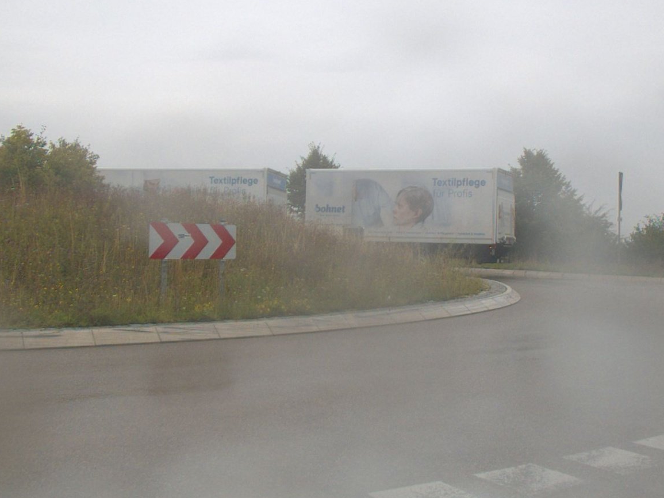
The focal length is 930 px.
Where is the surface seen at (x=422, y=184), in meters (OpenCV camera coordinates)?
(3.23, -2.18, 32.90)

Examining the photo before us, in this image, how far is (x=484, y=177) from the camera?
3193 centimetres

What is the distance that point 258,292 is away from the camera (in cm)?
1401

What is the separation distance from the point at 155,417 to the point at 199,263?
275 inches

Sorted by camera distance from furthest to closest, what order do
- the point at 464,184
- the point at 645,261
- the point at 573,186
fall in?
the point at 573,186 > the point at 645,261 > the point at 464,184

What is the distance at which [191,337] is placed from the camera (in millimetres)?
11492

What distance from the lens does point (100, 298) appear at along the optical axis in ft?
41.9

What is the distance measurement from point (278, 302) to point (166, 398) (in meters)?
5.93

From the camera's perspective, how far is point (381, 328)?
43.6 ft

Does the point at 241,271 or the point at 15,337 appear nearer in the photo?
the point at 15,337

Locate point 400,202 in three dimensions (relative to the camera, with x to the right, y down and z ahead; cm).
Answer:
(248, -160, 3316)

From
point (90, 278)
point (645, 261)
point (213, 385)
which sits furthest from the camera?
point (645, 261)

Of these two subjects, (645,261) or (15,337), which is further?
(645,261)

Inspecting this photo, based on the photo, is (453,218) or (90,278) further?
(453,218)

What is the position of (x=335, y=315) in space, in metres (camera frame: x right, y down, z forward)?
(0.05, 0.94, 13.83)

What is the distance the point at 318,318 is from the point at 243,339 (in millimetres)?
1505

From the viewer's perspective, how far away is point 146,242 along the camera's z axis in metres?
13.4

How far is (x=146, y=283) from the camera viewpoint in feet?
44.4

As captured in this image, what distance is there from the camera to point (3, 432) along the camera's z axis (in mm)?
6704

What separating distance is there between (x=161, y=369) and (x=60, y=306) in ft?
12.8

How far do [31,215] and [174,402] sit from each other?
967 cm

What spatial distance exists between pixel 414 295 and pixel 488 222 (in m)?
16.4

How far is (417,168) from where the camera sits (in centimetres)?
3308
